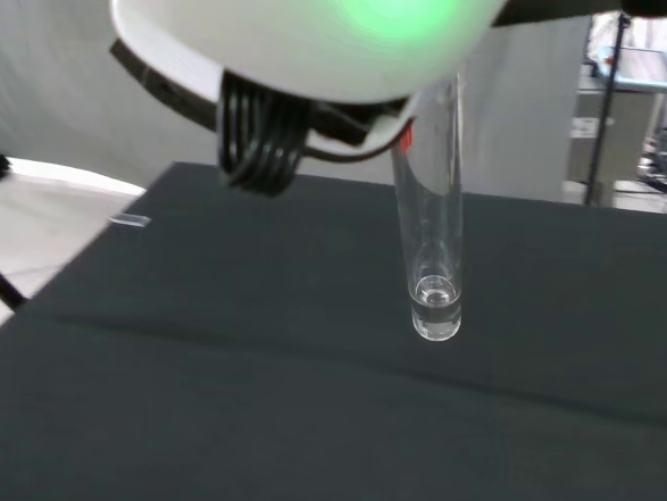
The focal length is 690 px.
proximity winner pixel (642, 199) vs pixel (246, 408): Pixel (246, 408).
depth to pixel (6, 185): 241 cm.
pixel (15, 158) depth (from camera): 232 cm.
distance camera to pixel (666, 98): 226 cm.
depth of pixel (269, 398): 59 cm.
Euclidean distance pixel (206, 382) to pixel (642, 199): 203 cm.
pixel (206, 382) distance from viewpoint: 61 cm.
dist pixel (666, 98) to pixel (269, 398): 210 cm.
